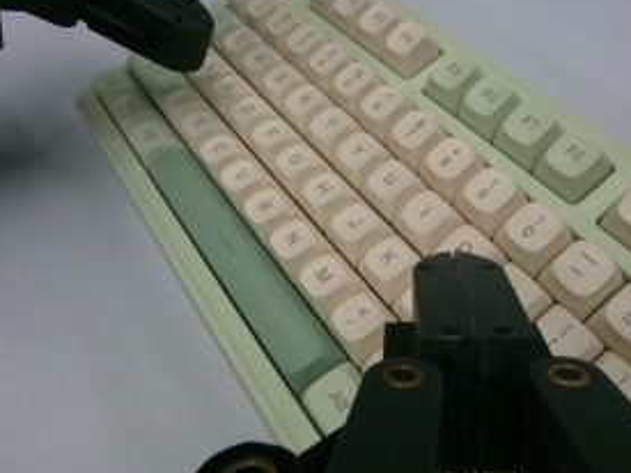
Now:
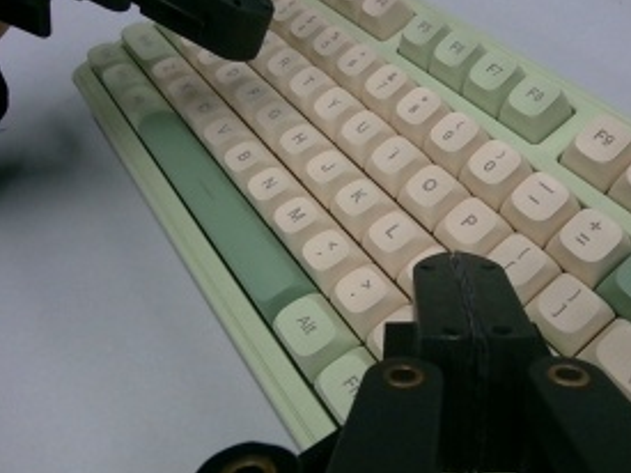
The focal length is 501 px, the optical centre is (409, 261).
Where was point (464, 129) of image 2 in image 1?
[500, 188]
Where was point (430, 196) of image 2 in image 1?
hidden
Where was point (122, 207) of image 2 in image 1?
[132, 246]
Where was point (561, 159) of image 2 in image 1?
[600, 222]
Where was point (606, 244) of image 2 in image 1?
out of view
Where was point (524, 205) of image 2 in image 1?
[565, 276]
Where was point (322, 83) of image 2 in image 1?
[346, 127]
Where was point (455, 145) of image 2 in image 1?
[491, 206]
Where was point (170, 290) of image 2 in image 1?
[186, 341]
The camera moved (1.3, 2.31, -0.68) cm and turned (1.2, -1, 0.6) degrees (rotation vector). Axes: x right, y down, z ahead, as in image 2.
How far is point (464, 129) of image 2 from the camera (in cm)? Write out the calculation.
Match in image 1: (500, 188)
Lens distortion: small
With the camera's turn undone = (500, 188) rotated by (-1.2, 1, -0.6) degrees = (508, 197)
Disparity in y = 197 − 129 = 68 px
Pixels from centre = 197 − 261 = -64 px
Depth = (focal length × move down − pixels from centre × move ahead) ÷ disparity = (501 × 2.31 − (-64) × (-0.68)) ÷ 68 = (1157.31 − 43.52) ÷ 68 = 1113.79 ÷ 68 = 16.4 cm
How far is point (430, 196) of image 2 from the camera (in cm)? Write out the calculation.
Match in image 1: hidden, so can't triangulate
Depth ≈ 15.7 cm
